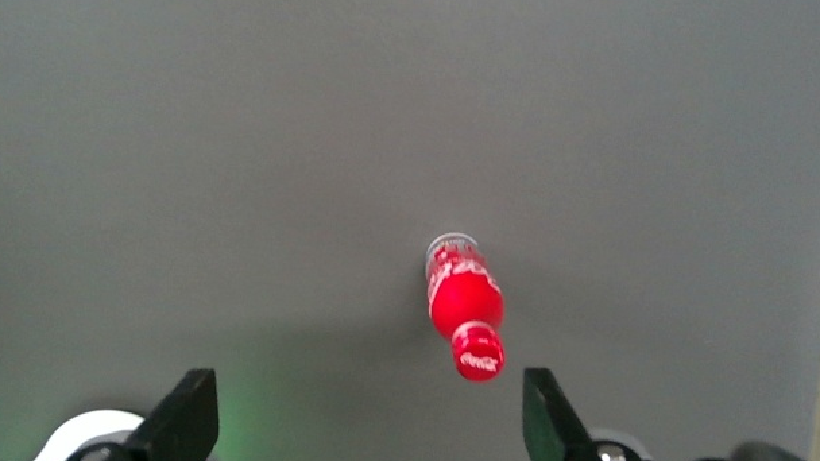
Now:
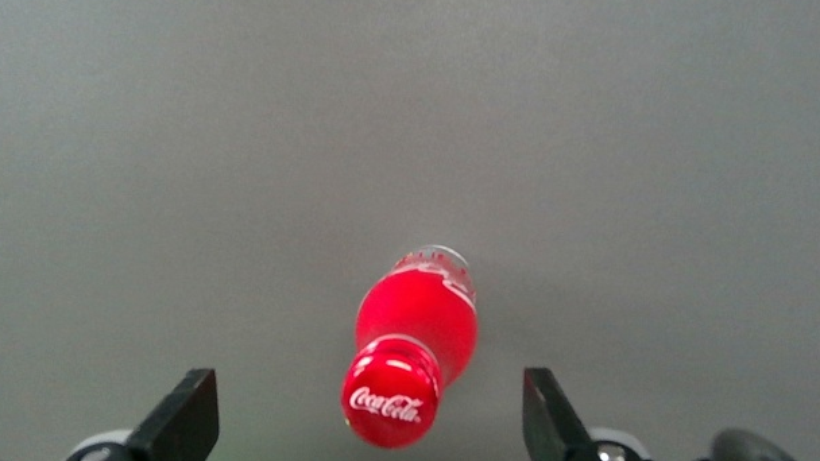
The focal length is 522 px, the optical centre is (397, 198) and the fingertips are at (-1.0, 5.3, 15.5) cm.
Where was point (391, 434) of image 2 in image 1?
[481, 376]
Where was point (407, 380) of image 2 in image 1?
[489, 349]
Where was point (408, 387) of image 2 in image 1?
[490, 353]
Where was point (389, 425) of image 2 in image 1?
[480, 372]
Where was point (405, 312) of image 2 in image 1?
[476, 306]
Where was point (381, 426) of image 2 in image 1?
[476, 372]
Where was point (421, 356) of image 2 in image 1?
[493, 335]
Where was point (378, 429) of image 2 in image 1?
[474, 373]
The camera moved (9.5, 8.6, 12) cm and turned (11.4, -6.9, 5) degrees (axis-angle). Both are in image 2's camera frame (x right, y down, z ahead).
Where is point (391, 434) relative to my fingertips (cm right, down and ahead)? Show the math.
Same point in image 1: (481, 376)
Lens distortion: small
With the camera's turn undone = (481, 376) rotated by (-11.4, 6.9, -5) degrees = (581, 498)
Disparity in x = 581 - 391 = 190 px
Pixels from centre = 581 - 397 = 184 px
Depth = (focal length × move right - pixels from centre × move ahead) / disparity = (522 × 9.5 - 184 × 12) / 190 = (4959 - 2208) / 190 = 2751 / 190 = 14.5 cm
Right of the camera = (x - centre x) × depth / focal length = (391 - 397) × 14.5 / 522 = -0.2 cm
Down from the camera = (y - centre y) × depth / focal length = (434 - 198) × 14.5 / 522 = 6.6 cm
From the fingertips = (right, down, depth) - fingertips = (-0.2, 6.6, 14.5) - (-1.0, 5.3, 15.5) = (0.8, 1.3, -1.0) cm
Between the fingers? maybe
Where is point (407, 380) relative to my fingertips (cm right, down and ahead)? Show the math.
Same point in image 1: (489, 349)
Lens distortion: small
With the camera's turn undone = (489, 349) rotated by (-11.4, 6.9, -5) degrees = (586, 464)
Disparity in x = 586 - 407 = 179 px
Pixels from centre = 586 - 397 = 189 px
Depth = (focal length × move right - pixels from centre × move ahead) / disparity = (522 × 9.5 - 189 × 12) / 179 = (4959 - 2268) / 179 = 2691 / 179 = 15.0 cm
Right of the camera = (x - centre x) × depth / focal length = (407 - 397) × 15.0 / 522 = 0.3 cm
Down from the camera = (y - centre y) × depth / focal length = (380 - 198) × 15.0 / 522 = 5.2 cm
From the fingertips = (right, down, depth) - fingertips = (0.3, 5.2, 15.0) - (-1.0, 5.3, 15.5) = (1.3, -0.1, -0.5) cm
Between the fingers? yes
